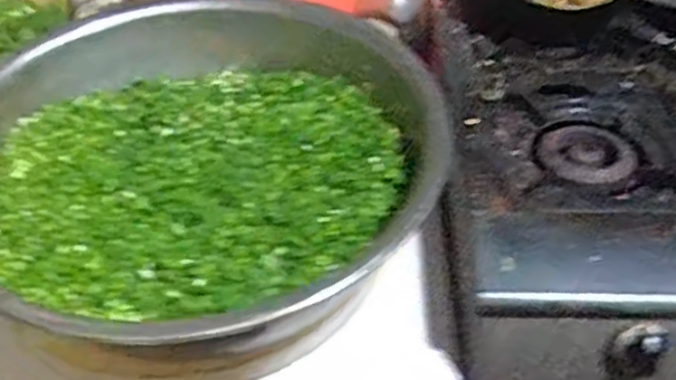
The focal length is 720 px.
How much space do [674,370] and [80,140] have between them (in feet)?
1.80

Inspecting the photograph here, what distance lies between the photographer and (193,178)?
632mm

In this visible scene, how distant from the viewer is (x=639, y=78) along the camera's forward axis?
0.75 m

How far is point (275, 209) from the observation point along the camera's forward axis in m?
0.62

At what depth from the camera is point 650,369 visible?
23.08 inches

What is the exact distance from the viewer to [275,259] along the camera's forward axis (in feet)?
1.93

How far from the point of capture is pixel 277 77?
2.456 feet

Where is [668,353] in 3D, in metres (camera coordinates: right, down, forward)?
(0.260, 0.129, 0.579)

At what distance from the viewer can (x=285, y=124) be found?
2.245 ft

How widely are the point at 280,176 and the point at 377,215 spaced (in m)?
0.09

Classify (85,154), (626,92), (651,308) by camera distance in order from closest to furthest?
(651,308), (85,154), (626,92)

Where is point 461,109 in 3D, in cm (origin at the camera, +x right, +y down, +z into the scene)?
(12.7, -8.3, 75.0)

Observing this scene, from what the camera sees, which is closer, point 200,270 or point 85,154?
point 200,270

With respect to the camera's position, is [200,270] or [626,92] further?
[626,92]

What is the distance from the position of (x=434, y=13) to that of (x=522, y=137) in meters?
0.18

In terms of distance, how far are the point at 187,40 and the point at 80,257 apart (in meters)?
0.30

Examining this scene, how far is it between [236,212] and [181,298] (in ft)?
0.30

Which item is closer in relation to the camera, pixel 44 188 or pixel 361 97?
pixel 44 188

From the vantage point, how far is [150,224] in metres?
0.60

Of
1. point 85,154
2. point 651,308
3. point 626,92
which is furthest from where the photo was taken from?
point 626,92

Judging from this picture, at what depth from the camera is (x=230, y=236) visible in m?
0.60

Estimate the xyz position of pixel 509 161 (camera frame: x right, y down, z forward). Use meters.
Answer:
(0.159, -0.026, 0.680)

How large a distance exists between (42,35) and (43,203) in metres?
0.24
